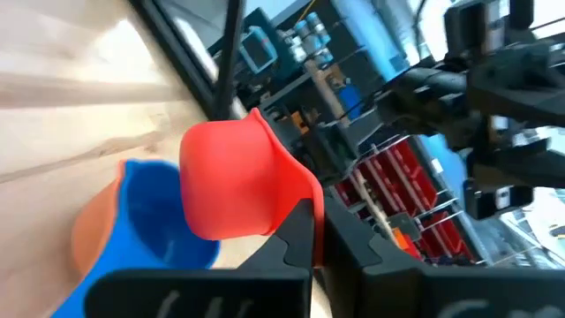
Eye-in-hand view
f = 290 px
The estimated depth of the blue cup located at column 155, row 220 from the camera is 20.5 centimetres.
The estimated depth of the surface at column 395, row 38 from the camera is 354.7 centimetres.
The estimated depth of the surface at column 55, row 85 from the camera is 22.2 centimetres.
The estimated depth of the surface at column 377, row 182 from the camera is 398.2 centimetres.
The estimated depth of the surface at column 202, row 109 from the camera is 42.6 centimetres.
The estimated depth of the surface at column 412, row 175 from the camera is 389.9 centimetres.
